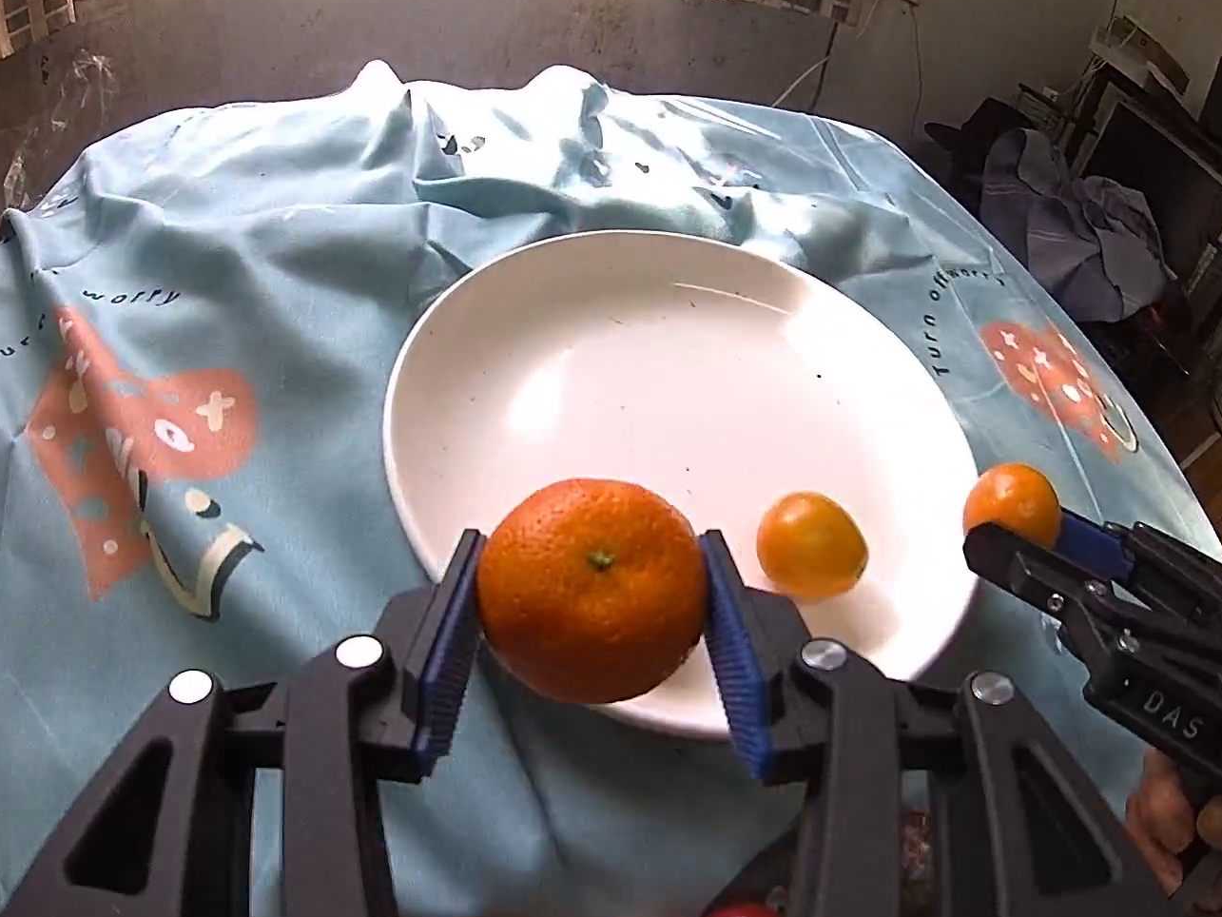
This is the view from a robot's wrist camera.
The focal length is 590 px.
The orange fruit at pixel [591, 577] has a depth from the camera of 9.3 centimetres.
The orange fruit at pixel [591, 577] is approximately 4.0 centimetres in width.
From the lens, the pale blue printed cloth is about 22.1 centimetres away.
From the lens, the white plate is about 27.8 centimetres away.
